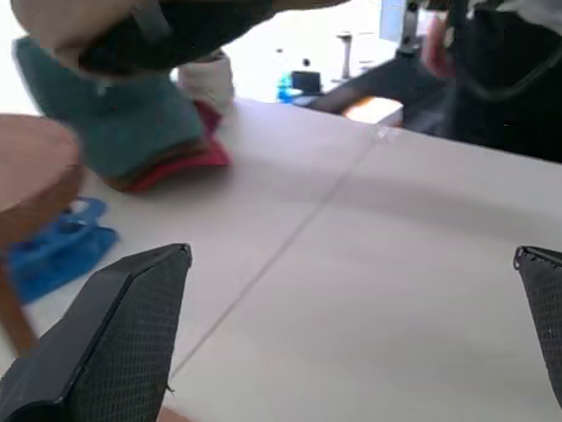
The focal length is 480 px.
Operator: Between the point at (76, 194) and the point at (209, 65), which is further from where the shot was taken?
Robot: point at (209, 65)
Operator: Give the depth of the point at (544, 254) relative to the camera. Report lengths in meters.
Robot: 0.090
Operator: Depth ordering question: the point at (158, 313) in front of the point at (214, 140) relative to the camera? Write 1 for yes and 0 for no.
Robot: 1
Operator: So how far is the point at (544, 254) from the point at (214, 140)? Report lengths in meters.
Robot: 0.651
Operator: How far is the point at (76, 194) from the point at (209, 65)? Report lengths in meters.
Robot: 0.652
